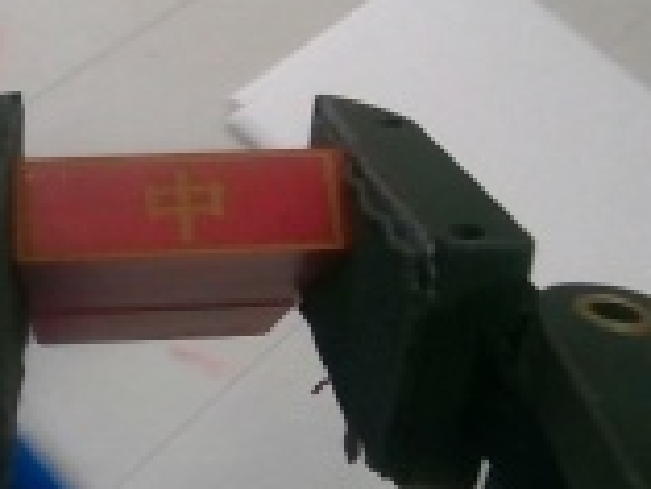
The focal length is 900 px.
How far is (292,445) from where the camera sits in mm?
210

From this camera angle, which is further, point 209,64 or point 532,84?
point 532,84

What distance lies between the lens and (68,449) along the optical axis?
19.2 cm

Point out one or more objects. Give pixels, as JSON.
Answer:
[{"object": "red block", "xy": [180, 221]}]

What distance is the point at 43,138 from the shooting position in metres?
0.23

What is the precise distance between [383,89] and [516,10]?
58 mm

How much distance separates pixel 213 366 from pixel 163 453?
2.5 cm

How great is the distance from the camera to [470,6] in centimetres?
29.4

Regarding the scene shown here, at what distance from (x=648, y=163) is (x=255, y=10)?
120 millimetres

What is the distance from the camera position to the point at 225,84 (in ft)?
0.83

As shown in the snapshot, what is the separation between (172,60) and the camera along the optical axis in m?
0.25

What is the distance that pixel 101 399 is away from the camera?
20.0 centimetres

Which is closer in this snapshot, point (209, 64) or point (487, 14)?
point (209, 64)

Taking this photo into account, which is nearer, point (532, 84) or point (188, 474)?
point (188, 474)

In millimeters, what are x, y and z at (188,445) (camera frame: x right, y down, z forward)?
(-31, 46, 202)

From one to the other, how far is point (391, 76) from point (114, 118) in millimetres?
82

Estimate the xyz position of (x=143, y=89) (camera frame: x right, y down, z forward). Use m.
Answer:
(-0.050, -0.043, 0.245)

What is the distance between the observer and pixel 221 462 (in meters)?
0.20
